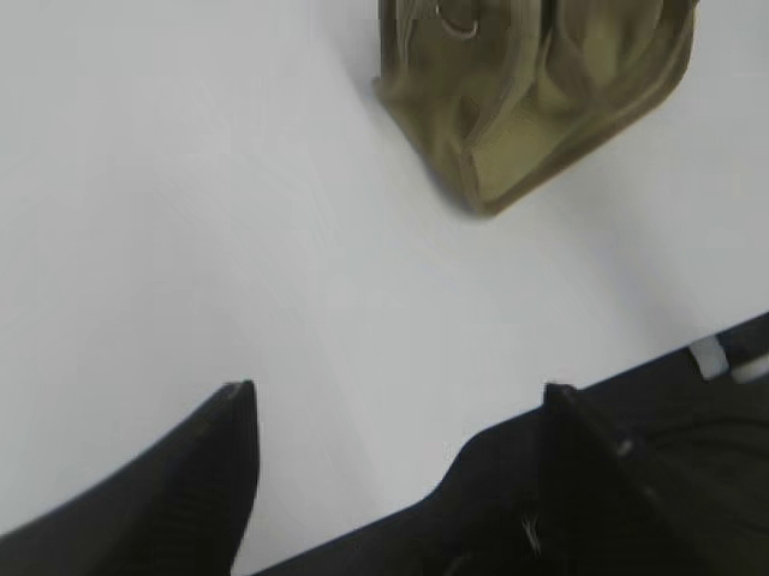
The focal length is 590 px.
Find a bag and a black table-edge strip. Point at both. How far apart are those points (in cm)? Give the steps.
Bag: pixel (541, 96), depth ≈ 43.9 cm
Black table-edge strip: pixel (655, 375), depth ≈ 43.0 cm
Gap in the image plane ≈ 21.9 cm
Depth gap = 43.9 - 43.0 = 0.9 cm
Straight-line distance = √(gap in the image plane² + depth gap²) = √(21.9² + 0.9²) = 21.9 cm
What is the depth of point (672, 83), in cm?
47.9
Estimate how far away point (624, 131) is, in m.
0.49
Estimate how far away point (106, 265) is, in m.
0.43
